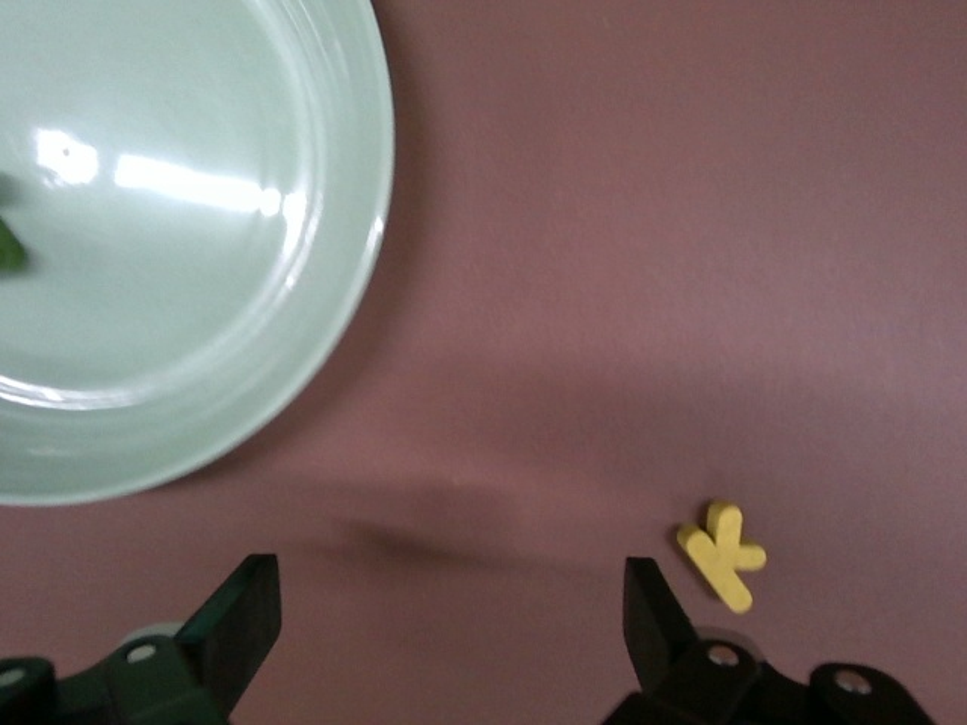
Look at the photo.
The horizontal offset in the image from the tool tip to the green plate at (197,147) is 3.0 in to the left.
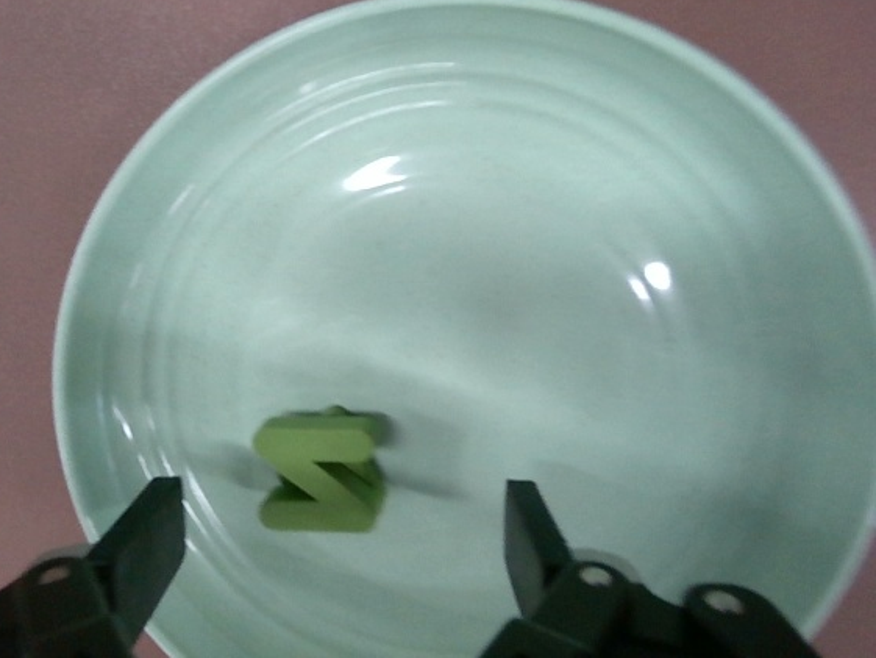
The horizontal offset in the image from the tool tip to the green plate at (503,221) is 1.6 in to the right.
